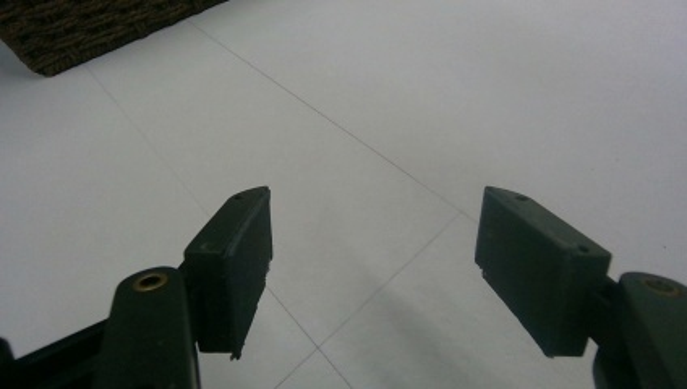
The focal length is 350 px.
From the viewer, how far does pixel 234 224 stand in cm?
7.8

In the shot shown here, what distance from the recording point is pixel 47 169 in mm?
212

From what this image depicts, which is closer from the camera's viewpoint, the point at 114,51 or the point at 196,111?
the point at 196,111

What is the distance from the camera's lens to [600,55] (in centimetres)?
23.6

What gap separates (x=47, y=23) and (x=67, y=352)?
0.984 feet

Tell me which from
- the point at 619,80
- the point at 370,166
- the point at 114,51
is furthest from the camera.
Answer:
the point at 114,51

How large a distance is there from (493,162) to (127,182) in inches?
8.09

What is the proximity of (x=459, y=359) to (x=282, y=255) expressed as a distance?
0.283ft

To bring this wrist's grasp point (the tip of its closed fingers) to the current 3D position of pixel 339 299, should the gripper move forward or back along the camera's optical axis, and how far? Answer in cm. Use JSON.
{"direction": "forward", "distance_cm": 3.8}

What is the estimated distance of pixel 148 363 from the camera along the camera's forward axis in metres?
0.05

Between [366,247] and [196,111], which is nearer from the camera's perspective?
[366,247]

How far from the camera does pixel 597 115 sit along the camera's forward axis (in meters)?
0.20

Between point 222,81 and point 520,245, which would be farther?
point 222,81

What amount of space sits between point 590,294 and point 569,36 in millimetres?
256

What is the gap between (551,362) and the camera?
13.0 cm

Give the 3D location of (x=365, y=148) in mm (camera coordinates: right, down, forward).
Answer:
(13, -26, 202)

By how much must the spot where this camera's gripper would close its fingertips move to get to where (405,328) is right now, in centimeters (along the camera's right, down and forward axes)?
(1.6, 4.7, 2.9)

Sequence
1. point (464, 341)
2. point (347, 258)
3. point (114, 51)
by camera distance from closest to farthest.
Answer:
point (464, 341) < point (347, 258) < point (114, 51)

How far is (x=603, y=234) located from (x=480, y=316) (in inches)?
2.83

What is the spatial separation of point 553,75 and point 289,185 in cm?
18.5

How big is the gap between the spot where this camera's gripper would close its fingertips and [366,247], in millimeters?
55

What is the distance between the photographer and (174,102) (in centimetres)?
24.3

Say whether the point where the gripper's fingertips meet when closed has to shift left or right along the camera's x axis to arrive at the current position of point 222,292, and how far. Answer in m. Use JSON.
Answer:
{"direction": "left", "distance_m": 0.032}

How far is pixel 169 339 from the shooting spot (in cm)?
5.2

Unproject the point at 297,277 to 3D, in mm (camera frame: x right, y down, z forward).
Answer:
(-20, 38, 158)

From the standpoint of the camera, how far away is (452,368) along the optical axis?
13.1cm

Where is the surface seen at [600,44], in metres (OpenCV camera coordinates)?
(0.180, -0.104, 0.244)
